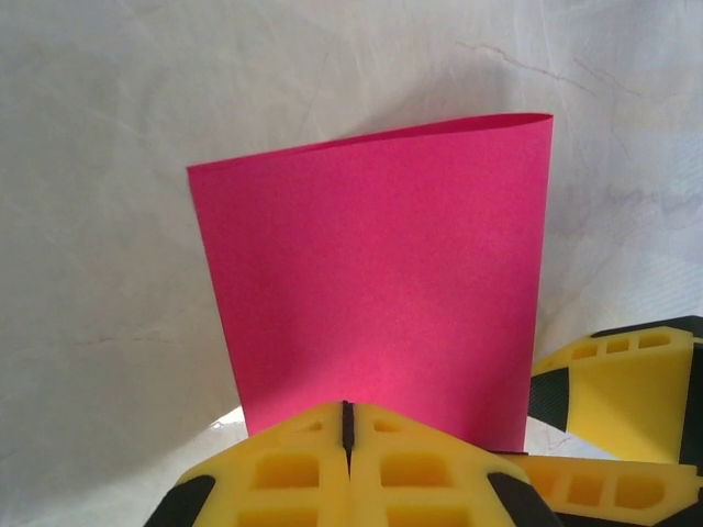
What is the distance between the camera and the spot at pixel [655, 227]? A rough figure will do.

It's about 21 cm away.

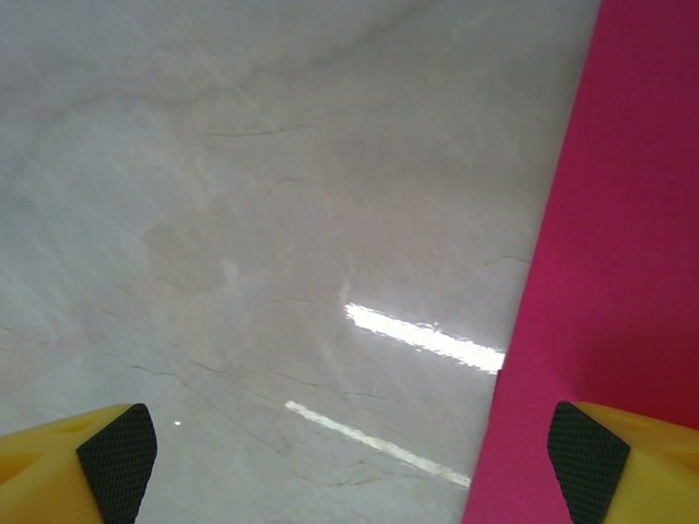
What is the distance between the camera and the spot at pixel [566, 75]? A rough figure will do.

It's about 9 cm away.

